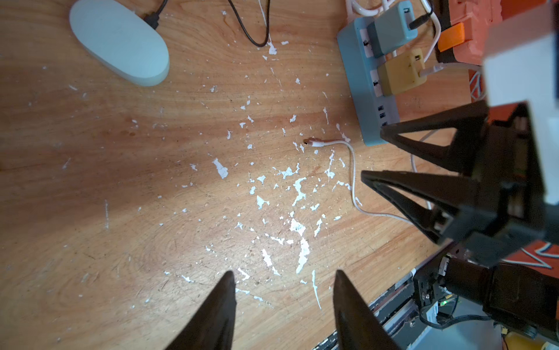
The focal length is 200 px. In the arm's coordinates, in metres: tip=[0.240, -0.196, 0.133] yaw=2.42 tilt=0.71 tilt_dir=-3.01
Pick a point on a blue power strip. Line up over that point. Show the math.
Blue power strip: pixel (375, 107)
Going straight down, the gripper lands at: (224, 228)
Error right in the picture ≈ 0.190 m
Error up in the picture ≈ 0.135 m
Picture right, in the arm's axes = (cos(yaw), sin(yaw)) = (cos(2.42), sin(2.42)) = (-0.751, 0.661)
Picture up, in the arm's axes = (-sin(yaw), cos(yaw)) = (-0.661, -0.751)
Move = error right × picture right + error up × picture up = 0.190 × (-0.751, 0.661) + 0.135 × (-0.661, -0.751) = (-0.232, 0.024) m
Goal = tip + move = (0.240, -0.196) + (-0.232, 0.024) = (0.008, -0.172) m
Length of the move = √((-0.232)² + 0.024²) = 0.233 m
Lined up to begin with (within 0.02 m)? 0.233 ≥ 0.02, so no
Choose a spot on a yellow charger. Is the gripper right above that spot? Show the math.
Yellow charger: pixel (399, 72)
Going straight down, the gripper lands at: (224, 228)
Error right in the picture ≈ 0.197 m
Error up in the picture ≈ 0.170 m
Picture right, in the arm's axes = (cos(yaw), sin(yaw)) = (cos(2.42), sin(2.42)) = (-0.751, 0.661)
Picture up, in the arm's axes = (-sin(yaw), cos(yaw)) = (-0.661, -0.751)
Move = error right × picture right + error up × picture up = 0.197 × (-0.751, 0.661) + 0.170 × (-0.661, -0.751) = (-0.260, 0.003) m
Goal = tip + move = (0.240, -0.196) + (-0.260, 0.003) = (-0.020, -0.193) m
Length of the move = √((-0.260)² + 0.003²) = 0.260 m
Lined up (within 0.02 m)? 0.260 ≥ 0.02, so no
